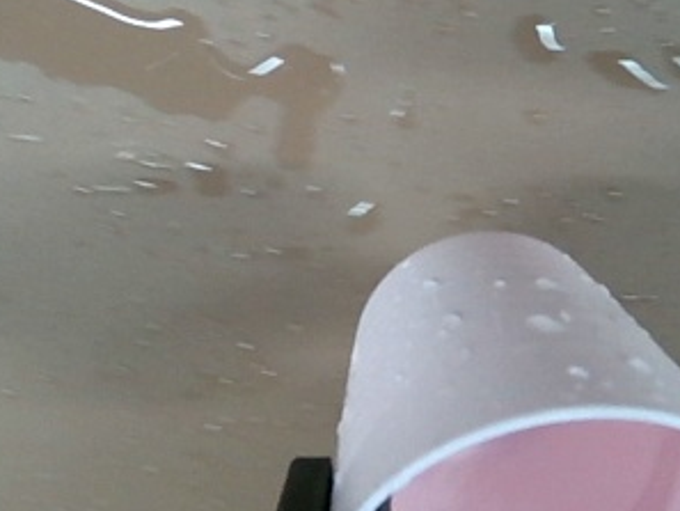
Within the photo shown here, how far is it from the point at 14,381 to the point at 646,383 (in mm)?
234

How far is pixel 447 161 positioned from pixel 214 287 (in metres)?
0.09

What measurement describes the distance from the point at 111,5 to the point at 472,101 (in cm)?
11.3

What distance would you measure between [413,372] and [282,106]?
0.484 ft

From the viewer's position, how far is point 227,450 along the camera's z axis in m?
0.31

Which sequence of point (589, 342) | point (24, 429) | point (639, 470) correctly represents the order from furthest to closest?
point (24, 429) > point (639, 470) > point (589, 342)

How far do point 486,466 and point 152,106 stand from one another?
0.15m

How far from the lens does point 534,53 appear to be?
0.879 ft

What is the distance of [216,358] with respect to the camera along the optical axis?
30.2 centimetres

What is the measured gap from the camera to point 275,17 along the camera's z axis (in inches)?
10.43

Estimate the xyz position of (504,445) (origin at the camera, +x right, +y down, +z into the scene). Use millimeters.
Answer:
(39, 44, 208)

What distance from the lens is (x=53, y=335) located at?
11.79 inches

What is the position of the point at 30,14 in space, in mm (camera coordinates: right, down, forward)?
(-92, -72, 265)

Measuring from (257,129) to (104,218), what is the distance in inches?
2.25

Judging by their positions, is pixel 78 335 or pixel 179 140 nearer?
pixel 179 140

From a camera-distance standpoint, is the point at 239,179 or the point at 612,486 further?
the point at 239,179

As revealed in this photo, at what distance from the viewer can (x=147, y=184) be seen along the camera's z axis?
0.28 metres

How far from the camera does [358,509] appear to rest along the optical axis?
0.439 feet

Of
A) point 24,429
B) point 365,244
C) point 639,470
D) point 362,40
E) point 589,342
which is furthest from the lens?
point 24,429

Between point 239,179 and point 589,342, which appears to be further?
point 239,179

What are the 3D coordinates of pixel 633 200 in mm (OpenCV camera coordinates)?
(96, -18, 283)

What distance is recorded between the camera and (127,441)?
0.31 m

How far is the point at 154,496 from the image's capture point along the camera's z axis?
0.32 meters
